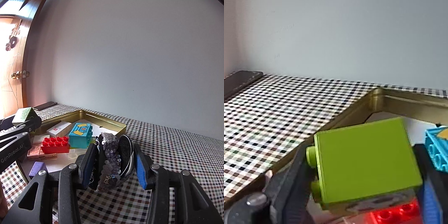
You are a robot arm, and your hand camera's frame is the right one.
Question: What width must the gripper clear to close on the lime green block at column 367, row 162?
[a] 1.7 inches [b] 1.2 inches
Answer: [a]

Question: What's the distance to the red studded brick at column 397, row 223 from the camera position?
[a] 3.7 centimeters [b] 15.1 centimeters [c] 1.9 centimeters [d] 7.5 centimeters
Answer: [b]

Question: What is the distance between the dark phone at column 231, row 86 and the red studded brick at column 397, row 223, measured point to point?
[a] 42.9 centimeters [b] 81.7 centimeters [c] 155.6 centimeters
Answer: [a]

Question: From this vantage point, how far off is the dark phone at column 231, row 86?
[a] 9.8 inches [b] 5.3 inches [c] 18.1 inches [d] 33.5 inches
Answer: [c]

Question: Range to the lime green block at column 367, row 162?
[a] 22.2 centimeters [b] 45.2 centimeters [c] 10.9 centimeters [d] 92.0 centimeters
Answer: [c]

